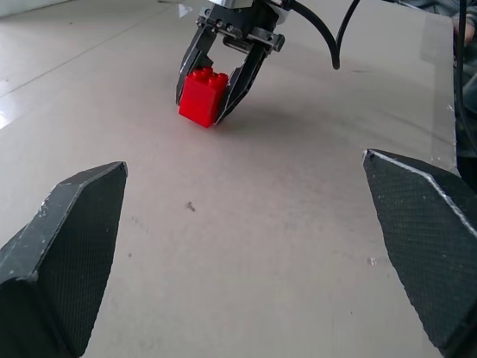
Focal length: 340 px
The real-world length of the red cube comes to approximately 4.9 centimeters.
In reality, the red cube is 3.4 centimeters wide.
